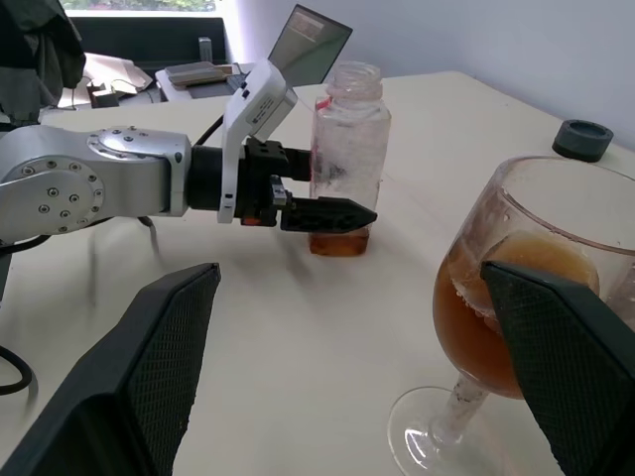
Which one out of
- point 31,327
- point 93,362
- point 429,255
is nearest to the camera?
point 93,362

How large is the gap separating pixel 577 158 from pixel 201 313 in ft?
2.10

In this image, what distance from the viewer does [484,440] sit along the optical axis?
0.24 metres

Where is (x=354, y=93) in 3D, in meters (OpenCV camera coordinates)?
(0.031, -0.102, 0.279)

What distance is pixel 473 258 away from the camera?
14.7 cm

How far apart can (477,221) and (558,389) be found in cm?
8.5

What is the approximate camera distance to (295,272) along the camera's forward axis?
347 millimetres

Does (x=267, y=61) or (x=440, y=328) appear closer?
(x=440, y=328)

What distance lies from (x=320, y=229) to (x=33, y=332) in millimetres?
223

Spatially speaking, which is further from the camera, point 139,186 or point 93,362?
point 139,186

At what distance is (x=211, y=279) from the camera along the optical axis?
9.7 centimetres

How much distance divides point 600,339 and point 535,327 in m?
0.02

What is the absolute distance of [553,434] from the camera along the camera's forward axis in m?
0.07

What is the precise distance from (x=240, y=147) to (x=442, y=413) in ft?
0.73

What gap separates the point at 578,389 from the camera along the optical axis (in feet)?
0.22

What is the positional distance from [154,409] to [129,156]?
0.753ft

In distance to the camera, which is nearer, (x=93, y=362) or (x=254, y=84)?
(x=93, y=362)

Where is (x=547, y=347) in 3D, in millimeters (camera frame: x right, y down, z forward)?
(47, 22, 77)

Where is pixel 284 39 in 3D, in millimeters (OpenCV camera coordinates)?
(-85, -634, 1249)

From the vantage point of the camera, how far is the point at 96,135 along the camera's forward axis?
0.27 metres

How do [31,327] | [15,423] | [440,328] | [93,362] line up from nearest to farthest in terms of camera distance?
[93,362]
[440,328]
[15,423]
[31,327]

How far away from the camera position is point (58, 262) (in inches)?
13.23

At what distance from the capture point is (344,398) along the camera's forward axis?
259 millimetres
